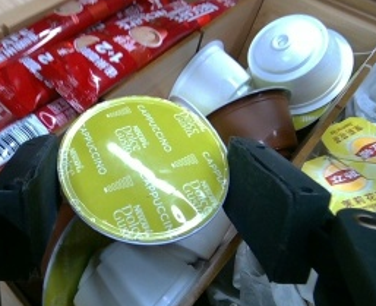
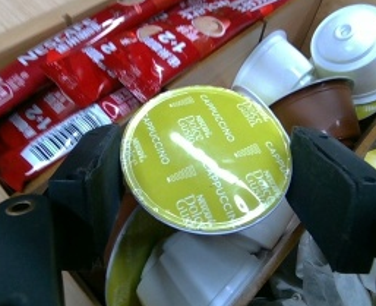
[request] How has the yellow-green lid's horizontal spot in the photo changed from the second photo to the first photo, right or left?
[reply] left
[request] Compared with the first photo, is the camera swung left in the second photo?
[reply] yes
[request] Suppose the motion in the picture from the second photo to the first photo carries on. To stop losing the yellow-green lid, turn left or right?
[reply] left
